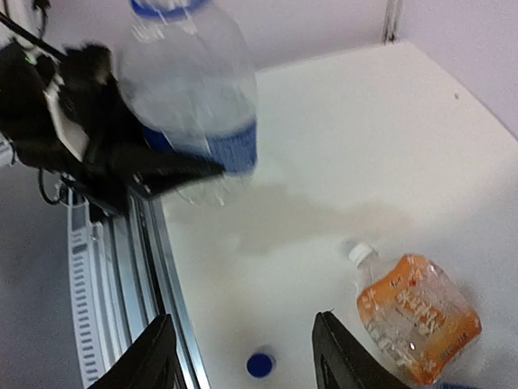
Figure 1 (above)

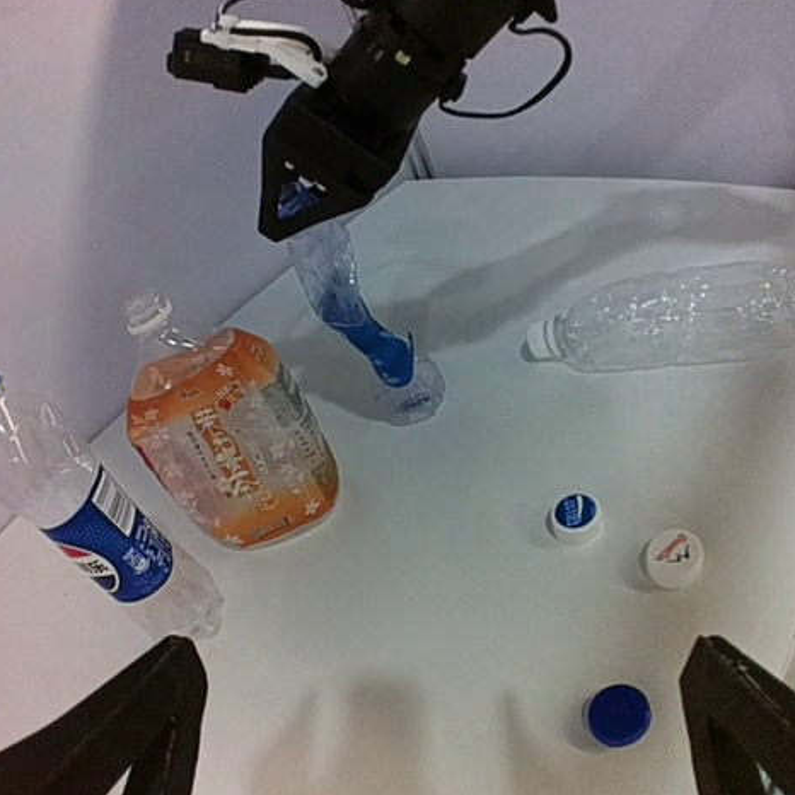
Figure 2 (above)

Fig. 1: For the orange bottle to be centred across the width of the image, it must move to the left.
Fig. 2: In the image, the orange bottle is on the left.
